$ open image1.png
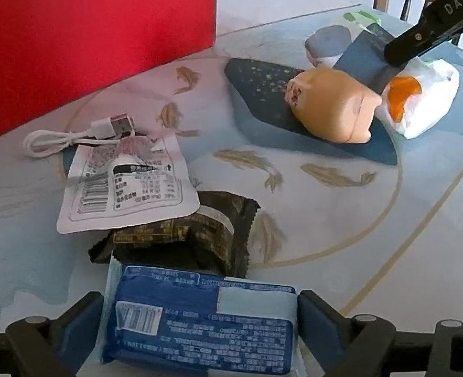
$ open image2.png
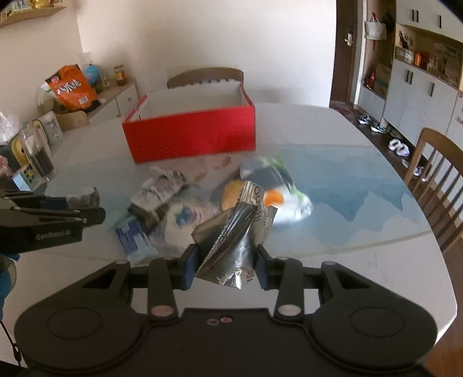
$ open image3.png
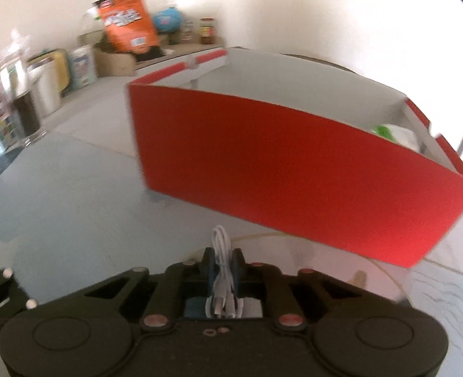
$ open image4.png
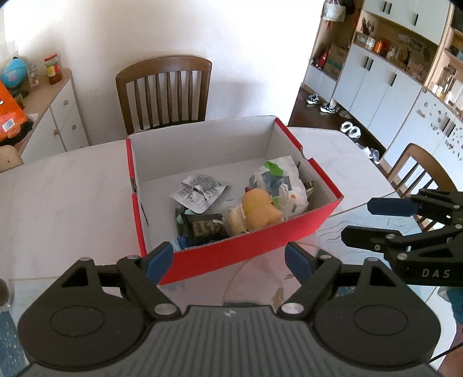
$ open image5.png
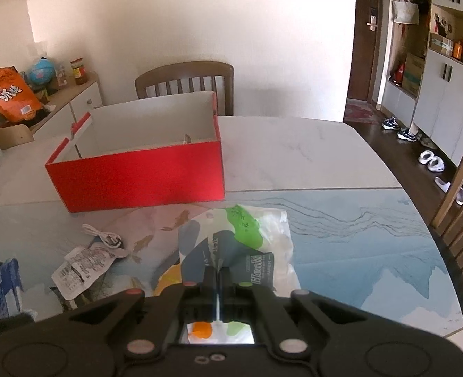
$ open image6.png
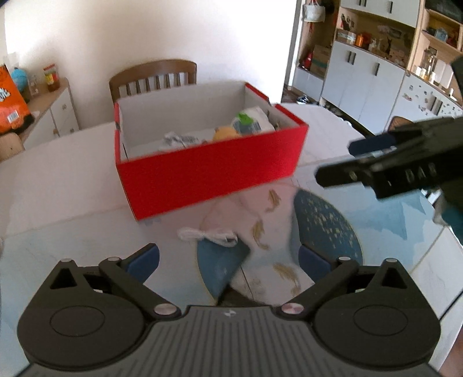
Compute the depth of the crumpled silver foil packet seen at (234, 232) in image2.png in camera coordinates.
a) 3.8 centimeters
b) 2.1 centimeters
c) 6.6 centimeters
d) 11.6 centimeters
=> d) 11.6 centimeters
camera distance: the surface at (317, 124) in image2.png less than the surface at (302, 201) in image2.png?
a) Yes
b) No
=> b) No
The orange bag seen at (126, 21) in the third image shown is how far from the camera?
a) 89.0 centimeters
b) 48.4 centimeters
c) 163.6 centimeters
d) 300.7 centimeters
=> b) 48.4 centimeters
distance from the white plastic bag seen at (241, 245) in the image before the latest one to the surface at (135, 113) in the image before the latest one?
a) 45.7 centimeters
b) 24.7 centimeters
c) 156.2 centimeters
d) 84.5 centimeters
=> a) 45.7 centimeters
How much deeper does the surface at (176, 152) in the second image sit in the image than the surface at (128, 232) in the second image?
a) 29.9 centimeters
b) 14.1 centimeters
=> b) 14.1 centimeters
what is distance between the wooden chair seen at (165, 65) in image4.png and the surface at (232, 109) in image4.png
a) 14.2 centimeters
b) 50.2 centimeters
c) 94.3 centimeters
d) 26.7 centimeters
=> b) 50.2 centimeters
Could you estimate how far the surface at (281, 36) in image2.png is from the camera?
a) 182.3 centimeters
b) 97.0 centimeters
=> b) 97.0 centimeters
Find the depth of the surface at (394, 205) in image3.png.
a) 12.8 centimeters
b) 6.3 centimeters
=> a) 12.8 centimeters
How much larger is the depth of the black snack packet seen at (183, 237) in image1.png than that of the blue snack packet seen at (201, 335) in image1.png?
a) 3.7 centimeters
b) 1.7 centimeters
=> a) 3.7 centimeters
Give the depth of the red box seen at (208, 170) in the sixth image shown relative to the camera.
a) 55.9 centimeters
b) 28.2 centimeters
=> b) 28.2 centimeters
